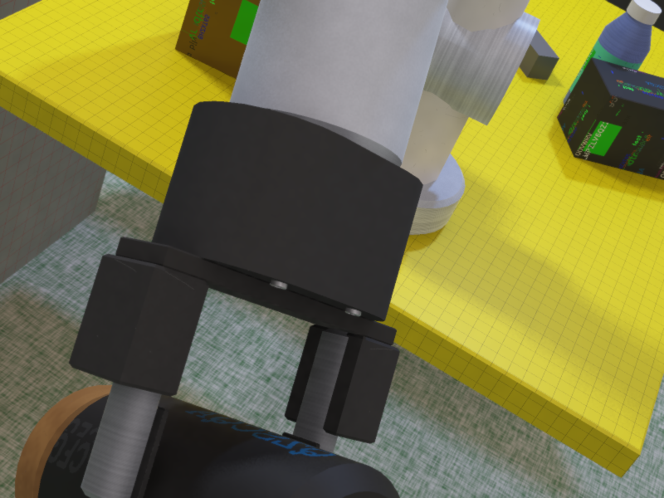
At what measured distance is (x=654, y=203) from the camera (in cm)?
104.4

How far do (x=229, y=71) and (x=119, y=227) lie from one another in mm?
1028

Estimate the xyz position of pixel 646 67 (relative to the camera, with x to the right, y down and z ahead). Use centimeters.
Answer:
(36.5, -21.0, 128.4)

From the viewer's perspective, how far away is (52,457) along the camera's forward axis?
1.123 ft

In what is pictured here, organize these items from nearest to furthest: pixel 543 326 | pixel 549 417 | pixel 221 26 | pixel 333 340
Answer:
1. pixel 333 340
2. pixel 549 417
3. pixel 543 326
4. pixel 221 26

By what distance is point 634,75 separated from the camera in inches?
41.98

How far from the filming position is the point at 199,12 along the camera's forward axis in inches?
36.44

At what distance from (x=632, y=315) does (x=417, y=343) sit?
0.662 ft

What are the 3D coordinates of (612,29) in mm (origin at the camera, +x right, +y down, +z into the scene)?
(273, -213, 1078)

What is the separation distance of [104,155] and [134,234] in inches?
43.57

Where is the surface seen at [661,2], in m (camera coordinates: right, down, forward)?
(0.471, -0.352, 1.582)

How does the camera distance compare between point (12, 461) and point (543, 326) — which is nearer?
point (543, 326)

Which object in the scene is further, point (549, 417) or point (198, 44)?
point (198, 44)

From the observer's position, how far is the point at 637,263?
0.953 metres

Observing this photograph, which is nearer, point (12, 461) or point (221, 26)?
point (221, 26)

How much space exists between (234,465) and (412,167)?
0.565m

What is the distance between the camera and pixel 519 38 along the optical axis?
77.7 centimetres

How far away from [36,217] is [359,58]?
146.8cm

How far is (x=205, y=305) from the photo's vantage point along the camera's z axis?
1.856 m

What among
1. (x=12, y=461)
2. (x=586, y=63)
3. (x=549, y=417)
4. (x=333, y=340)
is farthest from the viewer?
(x=12, y=461)

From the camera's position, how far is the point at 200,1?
3.019ft

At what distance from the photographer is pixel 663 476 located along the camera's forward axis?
6.350ft

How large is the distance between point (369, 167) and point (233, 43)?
627mm
